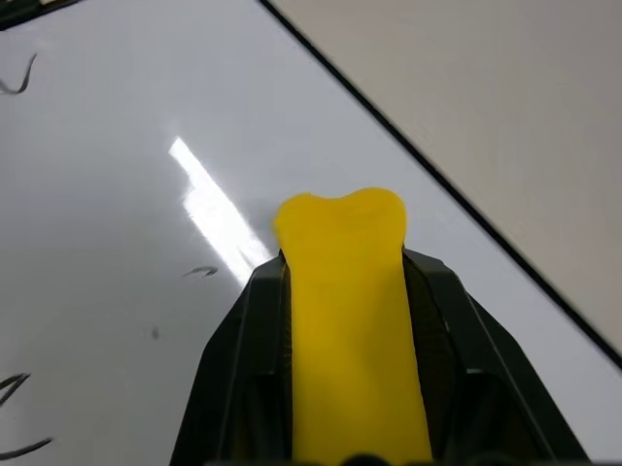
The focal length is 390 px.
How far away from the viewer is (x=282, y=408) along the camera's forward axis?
62 millimetres

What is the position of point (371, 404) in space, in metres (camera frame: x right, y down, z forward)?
(0.013, 0.033, 0.074)

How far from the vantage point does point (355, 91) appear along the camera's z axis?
14.5 centimetres

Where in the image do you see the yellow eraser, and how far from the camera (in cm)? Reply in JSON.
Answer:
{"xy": [352, 320], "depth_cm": 8.3}

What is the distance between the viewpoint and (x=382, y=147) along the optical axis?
13.5 centimetres

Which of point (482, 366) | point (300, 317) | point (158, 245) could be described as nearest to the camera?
point (482, 366)

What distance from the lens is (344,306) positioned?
8.4cm

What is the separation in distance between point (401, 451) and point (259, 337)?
34 mm

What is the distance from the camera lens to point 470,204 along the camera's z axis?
0.416 ft

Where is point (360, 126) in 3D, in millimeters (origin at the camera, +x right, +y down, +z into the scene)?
(20, -38, 139)

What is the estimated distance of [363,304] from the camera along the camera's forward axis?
0.085 meters

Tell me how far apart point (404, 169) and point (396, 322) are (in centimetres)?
6.6

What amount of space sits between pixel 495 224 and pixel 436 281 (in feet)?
0.201

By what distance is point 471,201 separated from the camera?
12.7 cm

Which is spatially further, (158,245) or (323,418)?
(158,245)

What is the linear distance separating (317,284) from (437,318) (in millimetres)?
28

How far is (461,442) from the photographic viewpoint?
0.064m
